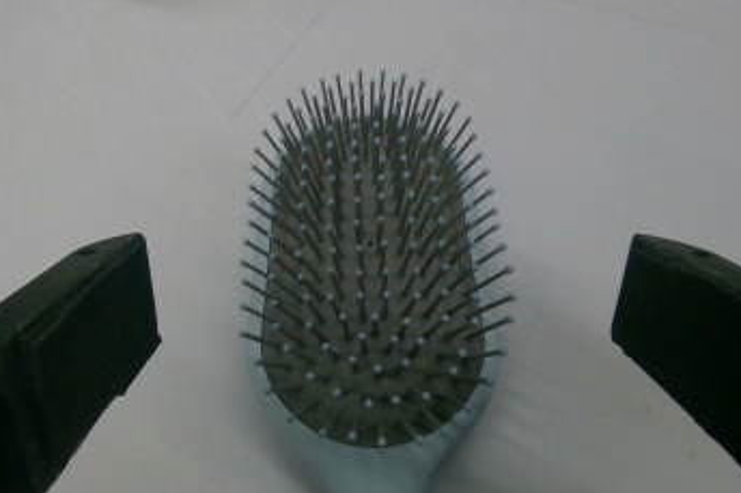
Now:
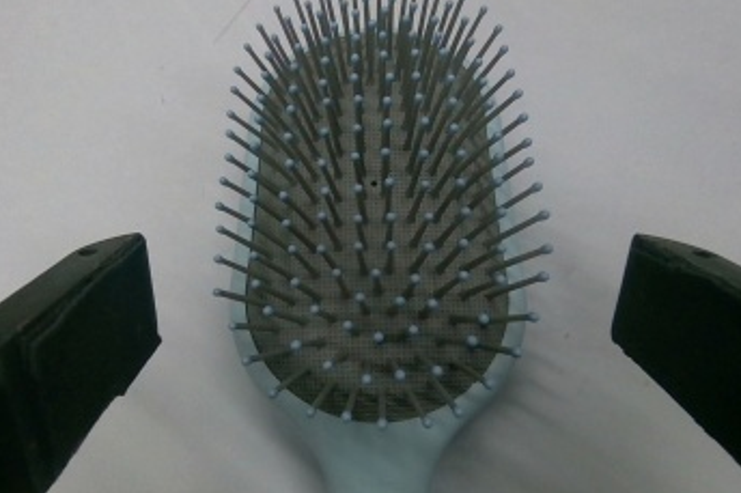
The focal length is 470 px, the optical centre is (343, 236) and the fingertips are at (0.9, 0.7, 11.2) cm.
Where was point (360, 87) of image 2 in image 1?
[358, 165]
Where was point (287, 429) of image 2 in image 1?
[296, 459]
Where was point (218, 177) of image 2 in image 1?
[240, 238]
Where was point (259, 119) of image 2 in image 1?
[275, 191]
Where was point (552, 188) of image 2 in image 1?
[517, 248]
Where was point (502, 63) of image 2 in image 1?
[473, 147]
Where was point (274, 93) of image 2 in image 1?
[287, 170]
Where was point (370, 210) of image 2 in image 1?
[367, 266]
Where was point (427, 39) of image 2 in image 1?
[411, 128]
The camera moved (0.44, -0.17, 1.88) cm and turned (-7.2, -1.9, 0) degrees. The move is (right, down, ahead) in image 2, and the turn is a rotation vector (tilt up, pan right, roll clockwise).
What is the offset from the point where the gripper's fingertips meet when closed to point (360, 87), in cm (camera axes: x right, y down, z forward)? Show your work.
In image 1: (358, 165)
Lens distortion: small
With the camera's turn undone = (358, 165) rotated by (7.2, 1.9, 0) degrees = (374, 103)
Disparity in y = 103 - 87 = 16 px
Pixels from centre = 103 - 236 = -133 px
Depth = (focal length · move down - pixels from centre · move ahead) / disparity = (470 · (-0.17) - (-133) · 1.88) / 16 = (-79.9 - (-250.04)) / 16 = 170.14 / 16 = 10.6 cm
Right of the camera = (x - centre x) · depth / focal length = (360 - 343) · 10.6 / 470 = 0.4 cm
Down from the camera = (y - centre y) · depth / focal length = (87 - 236) · 10.6 / 470 = -3.4 cm
Offset = (right, down, depth) - fingertips = (0.4, -3.4, 10.6) - (0.9, 0.7, 11.2) = (-0.5, -4.1, -0.6) cm
Between the fingers? no
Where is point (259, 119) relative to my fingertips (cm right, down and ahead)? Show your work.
In image 1: (275, 191)
Lens distortion: small
With the camera's turn undone = (275, 191) rotated by (7.2, 1.9, 0) degrees = (290, 131)
Disparity in x = 290 - 259 = 31 px
Pixels from centre = 290 - 343 = -53 px
Depth = (focal length · move right - pixels from centre · move ahead) / disparity = (470 · 0.44 - (-53) · 1.88) / 31 = (206.8 - (-99.64)) / 31 = 306.44 / 31 = 9.9 cm
Right of the camera = (x - centre x) · depth / focal length = (259 - 343) · 9.9 / 470 = -1.8 cm
Down from the camera = (y - centre y) · depth / focal length = (119 - 236) · 9.9 / 470 = -2.5 cm
Offset = (right, down, depth) - fingertips = (-1.8, -2.5, 9.9) - (0.9, 0.7, 11.2) = (-2.7, -3.2, -1.3) cm
Between the fingers? no
